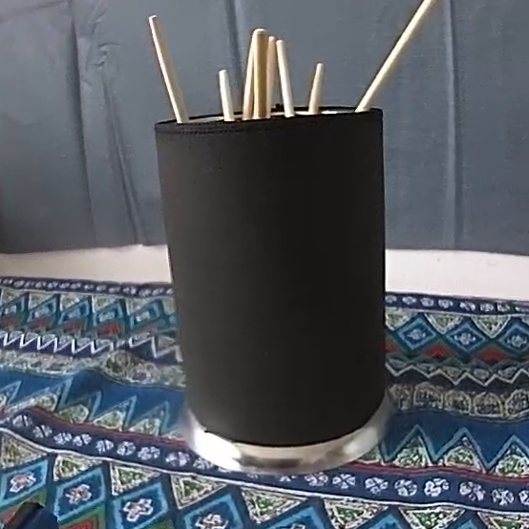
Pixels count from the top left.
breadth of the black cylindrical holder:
100 mm
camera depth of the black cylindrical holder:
235 mm
